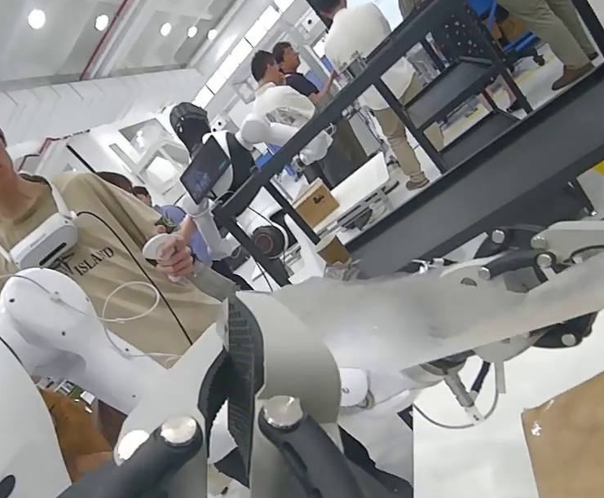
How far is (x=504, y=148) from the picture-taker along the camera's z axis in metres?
0.920

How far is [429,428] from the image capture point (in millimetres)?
626

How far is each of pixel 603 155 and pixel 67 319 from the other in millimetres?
829

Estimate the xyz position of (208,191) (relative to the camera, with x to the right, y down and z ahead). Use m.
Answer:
(-0.351, -0.201, 1.463)

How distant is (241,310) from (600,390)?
0.363m

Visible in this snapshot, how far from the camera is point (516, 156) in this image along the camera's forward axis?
33.49 inches

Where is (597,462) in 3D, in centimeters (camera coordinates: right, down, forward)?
(22.6, 16.3, 30.1)

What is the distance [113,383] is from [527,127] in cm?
94.5

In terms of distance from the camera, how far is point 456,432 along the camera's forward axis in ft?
1.934

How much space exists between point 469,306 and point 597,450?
165 mm

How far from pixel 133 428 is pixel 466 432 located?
0.620 metres

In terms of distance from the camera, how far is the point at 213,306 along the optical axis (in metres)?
0.894

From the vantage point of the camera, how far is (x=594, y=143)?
0.690 meters

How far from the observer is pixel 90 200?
0.859 m

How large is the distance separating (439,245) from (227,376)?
72.1 cm

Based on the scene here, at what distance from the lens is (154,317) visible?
81.3 cm

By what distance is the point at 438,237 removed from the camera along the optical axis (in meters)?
0.803

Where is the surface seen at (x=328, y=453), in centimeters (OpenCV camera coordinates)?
(0.5, 4.1, 7.4)
